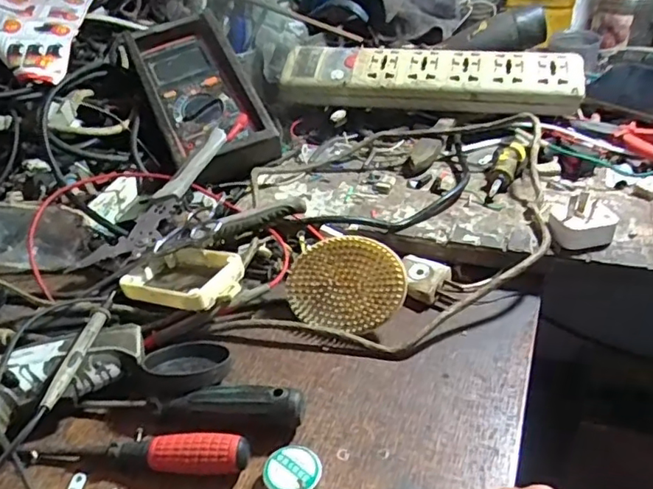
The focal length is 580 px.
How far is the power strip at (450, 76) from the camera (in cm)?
70.0
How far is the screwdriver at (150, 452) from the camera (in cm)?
34.7
